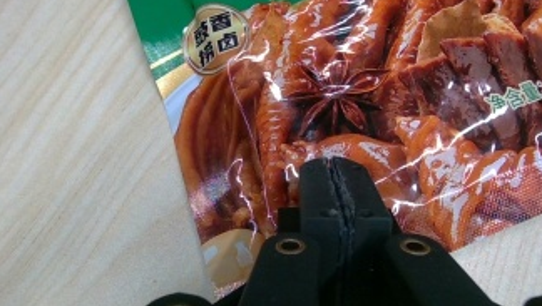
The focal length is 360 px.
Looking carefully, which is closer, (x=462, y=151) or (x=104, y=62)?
(x=462, y=151)

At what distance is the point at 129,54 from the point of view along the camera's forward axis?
0.135 m

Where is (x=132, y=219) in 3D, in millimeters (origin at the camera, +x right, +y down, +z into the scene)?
(-42, 21, 113)

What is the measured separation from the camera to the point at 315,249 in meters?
0.066

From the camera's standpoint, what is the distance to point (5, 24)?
0.142 metres

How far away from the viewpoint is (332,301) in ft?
0.243

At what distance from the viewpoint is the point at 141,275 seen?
107 mm

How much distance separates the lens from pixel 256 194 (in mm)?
106

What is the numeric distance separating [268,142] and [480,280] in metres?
0.075

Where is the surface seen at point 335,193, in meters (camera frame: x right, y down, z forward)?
(0.014, 0.009, 0.080)

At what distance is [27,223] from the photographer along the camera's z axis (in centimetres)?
11.5

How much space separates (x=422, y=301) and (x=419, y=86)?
0.077 meters

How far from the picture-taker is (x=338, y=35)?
0.120 m

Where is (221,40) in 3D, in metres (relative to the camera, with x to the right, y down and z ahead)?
(-0.016, -0.037, 0.123)

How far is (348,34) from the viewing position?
0.120 m

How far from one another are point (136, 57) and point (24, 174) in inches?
2.08

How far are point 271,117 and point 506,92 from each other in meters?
0.075

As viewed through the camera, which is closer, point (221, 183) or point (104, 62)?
point (221, 183)

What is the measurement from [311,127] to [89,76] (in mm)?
82
